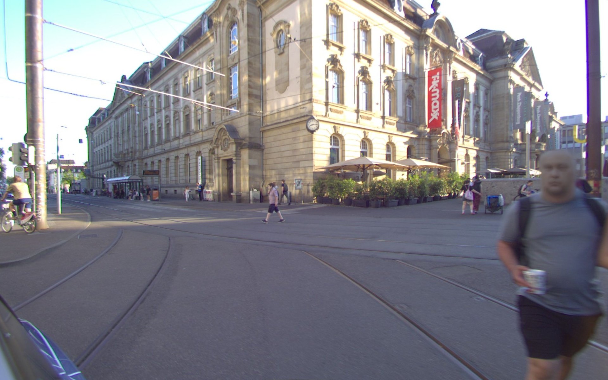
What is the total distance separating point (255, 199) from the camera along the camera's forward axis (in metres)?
26.7

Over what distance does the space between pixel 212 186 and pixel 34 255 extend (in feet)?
85.8

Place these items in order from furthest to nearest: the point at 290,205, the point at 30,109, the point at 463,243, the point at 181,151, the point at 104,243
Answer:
1. the point at 181,151
2. the point at 290,205
3. the point at 30,109
4. the point at 104,243
5. the point at 463,243

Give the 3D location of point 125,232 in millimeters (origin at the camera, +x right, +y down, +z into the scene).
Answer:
(-5923, 1437, 10770)

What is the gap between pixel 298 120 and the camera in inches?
942

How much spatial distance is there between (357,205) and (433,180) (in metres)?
6.30

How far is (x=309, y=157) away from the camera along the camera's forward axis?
23223 mm

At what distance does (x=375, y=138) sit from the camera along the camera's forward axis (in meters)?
28.2

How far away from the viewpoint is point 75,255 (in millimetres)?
7190

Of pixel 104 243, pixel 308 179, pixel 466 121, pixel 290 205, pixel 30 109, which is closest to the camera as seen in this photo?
pixel 104 243

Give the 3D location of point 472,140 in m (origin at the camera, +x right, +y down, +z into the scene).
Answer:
(23.74, -6.46, 43.29)

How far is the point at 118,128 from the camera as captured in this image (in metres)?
60.8

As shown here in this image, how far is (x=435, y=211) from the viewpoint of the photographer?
15910 mm

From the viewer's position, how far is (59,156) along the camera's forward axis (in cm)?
1734

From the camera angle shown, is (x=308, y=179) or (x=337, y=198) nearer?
(x=337, y=198)

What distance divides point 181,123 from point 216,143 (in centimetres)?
1263

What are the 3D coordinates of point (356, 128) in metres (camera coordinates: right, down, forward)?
(4.78, -4.91, 26.43)

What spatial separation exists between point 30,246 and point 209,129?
26.8m

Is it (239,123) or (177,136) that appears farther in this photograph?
(177,136)

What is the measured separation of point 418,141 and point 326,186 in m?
16.7

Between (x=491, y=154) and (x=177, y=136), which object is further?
(x=491, y=154)

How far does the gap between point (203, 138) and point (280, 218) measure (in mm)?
23531

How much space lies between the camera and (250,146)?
26817 mm
